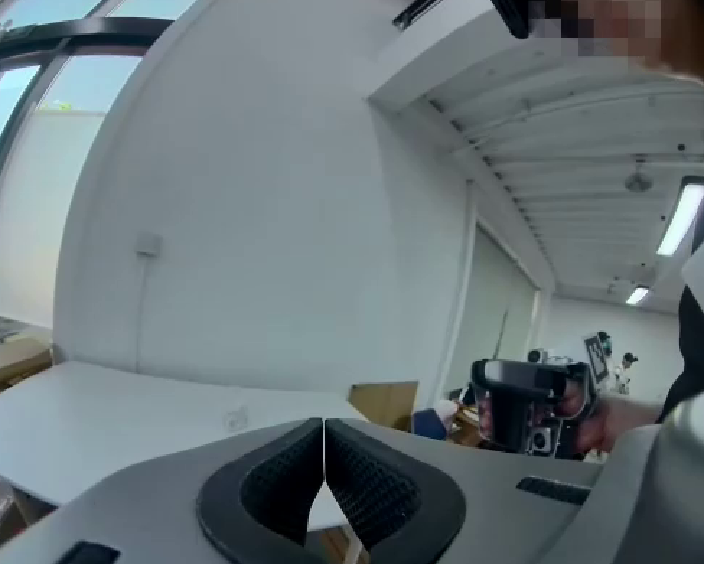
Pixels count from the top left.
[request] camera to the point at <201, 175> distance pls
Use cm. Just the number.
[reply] 71.9
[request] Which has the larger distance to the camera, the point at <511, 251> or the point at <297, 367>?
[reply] point at <511, 251>
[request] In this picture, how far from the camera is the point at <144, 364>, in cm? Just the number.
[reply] 58.4
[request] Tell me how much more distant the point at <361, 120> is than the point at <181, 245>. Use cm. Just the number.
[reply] 46.4
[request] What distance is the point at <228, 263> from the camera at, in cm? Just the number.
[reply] 79.4
